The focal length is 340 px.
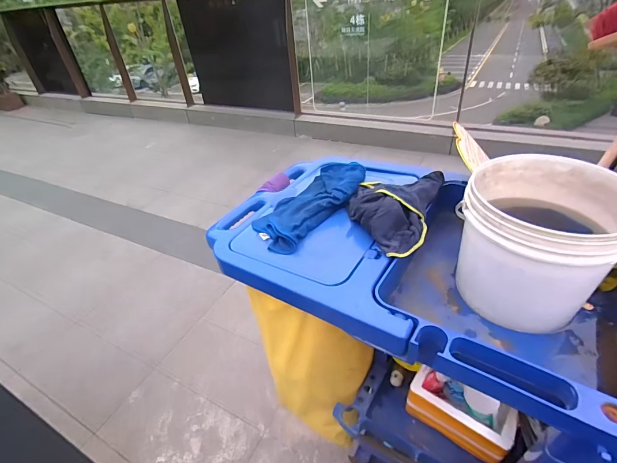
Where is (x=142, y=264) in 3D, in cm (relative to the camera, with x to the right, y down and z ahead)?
(-103.2, 20.6, 209.5)

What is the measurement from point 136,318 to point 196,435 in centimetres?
87.0

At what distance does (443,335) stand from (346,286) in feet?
0.506

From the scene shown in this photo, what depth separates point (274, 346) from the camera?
0.773 meters

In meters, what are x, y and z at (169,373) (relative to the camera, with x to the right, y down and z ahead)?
(-0.604, 0.617, 1.465)

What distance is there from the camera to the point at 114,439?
1277mm

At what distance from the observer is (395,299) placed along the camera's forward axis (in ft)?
1.946

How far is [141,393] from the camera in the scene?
56.20 inches

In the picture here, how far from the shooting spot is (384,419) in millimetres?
789

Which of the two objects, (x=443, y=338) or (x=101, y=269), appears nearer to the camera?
(x=443, y=338)

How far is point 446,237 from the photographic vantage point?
0.717 meters

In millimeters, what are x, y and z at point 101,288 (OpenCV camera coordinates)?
(-1223, 340, 1991)

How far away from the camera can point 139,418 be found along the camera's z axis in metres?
1.341

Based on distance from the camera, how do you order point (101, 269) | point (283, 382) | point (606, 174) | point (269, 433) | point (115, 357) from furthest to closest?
1. point (101, 269)
2. point (115, 357)
3. point (269, 433)
4. point (283, 382)
5. point (606, 174)

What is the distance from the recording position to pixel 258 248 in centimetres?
63.5

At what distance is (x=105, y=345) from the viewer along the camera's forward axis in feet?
5.085

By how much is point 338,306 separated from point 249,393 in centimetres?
104.4

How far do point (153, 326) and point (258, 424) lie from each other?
2.956ft

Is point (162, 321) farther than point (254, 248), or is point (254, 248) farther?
point (162, 321)

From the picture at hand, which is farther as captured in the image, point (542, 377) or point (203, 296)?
point (203, 296)

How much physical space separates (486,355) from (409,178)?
16.99 inches

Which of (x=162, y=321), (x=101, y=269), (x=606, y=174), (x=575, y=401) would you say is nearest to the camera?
(x=575, y=401)

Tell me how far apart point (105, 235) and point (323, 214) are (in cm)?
214.7
